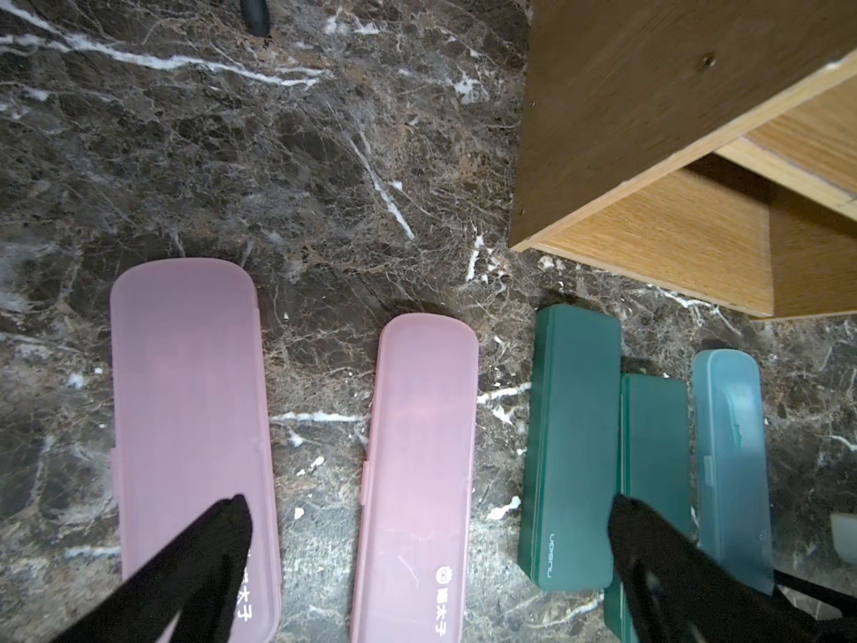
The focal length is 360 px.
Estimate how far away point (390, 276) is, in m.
0.273
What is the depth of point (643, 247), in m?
0.334
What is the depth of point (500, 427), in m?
0.286
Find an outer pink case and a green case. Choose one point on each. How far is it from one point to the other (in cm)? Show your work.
Outer pink case: at (418, 467), depth ≈ 24.3 cm
Green case: at (564, 554), depth ≈ 25.9 cm
Offset in the image plane ≈ 12.3 cm
Depth offset = 25.9 - 24.3 = 1.6 cm
Distance = √(offset in the image plane² + depth offset²) = √(12.3² + 1.6²) = 12.4 cm
